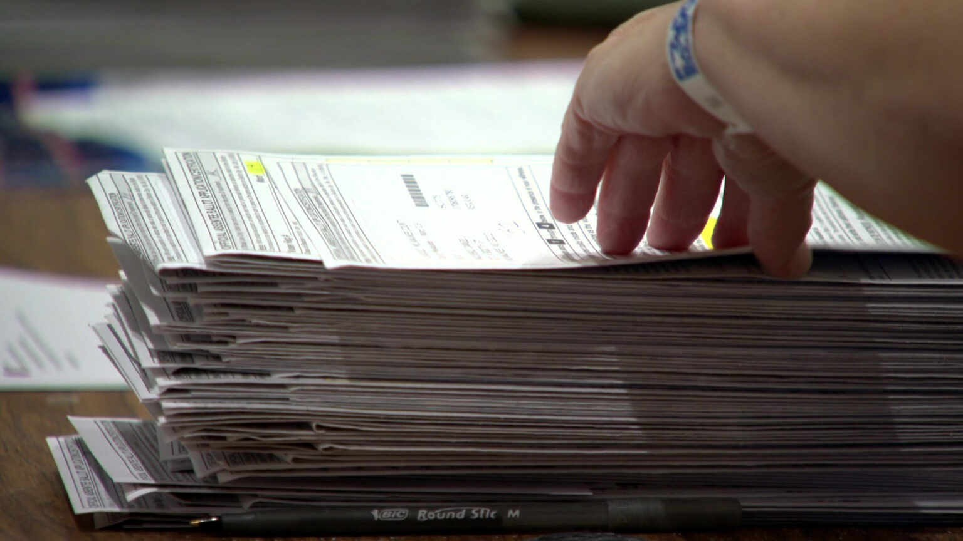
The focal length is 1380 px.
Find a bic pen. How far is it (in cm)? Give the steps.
Location: (487, 517)
Edges: (190, 525), (741, 513)
Apparent size = √((741 - 190)² + (525 - 513)²) = 551 px
Actual size ≈ 14.8 cm
Depth = focal length × actual size / apparent size = 1380 × 14.8 / 551 = 37.1 cm
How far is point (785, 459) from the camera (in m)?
0.389
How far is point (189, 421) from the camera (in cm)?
35.7
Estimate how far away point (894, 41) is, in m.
0.283
